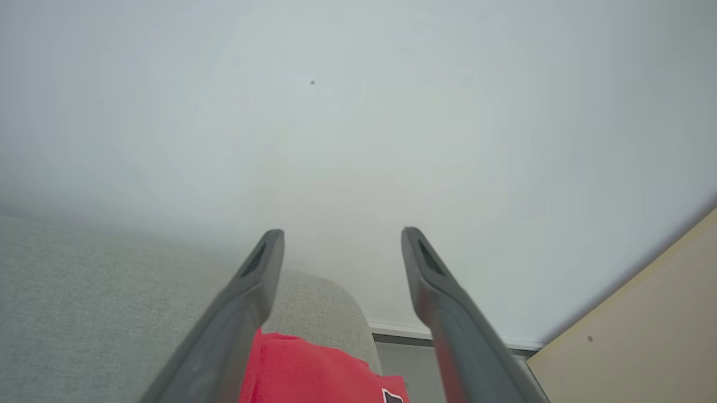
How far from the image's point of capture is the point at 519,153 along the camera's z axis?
0.493 m

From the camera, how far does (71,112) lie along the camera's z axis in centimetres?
36.7

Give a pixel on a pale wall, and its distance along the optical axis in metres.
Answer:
(354, 109), 0.423 metres

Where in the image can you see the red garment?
(312,381)

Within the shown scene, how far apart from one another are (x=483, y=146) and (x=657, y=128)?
31.4 cm

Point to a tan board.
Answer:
(660, 338)

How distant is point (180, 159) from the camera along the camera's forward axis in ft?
1.378

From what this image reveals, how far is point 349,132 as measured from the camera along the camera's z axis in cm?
43.9

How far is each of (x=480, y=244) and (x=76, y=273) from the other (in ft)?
1.969

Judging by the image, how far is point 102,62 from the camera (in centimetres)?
34.8

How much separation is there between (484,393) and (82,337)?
30.1 centimetres

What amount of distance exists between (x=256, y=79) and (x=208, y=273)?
24.7 centimetres

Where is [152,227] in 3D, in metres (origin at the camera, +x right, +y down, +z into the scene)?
(-0.333, 0.041, 0.462)

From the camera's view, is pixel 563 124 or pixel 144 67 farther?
pixel 563 124

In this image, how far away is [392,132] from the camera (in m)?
0.448

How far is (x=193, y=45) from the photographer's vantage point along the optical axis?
1.171 feet

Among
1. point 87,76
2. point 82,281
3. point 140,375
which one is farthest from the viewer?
point 87,76

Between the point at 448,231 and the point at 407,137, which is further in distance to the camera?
the point at 448,231

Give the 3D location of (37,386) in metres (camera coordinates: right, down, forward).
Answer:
(-0.221, 0.126, 0.175)

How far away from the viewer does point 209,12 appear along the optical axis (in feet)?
1.127
